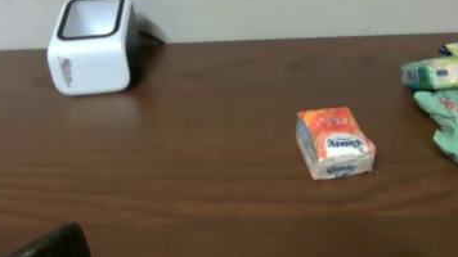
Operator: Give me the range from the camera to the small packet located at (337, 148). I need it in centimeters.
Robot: 35.2 centimeters
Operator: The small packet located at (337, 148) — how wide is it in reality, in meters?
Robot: 0.061 meters
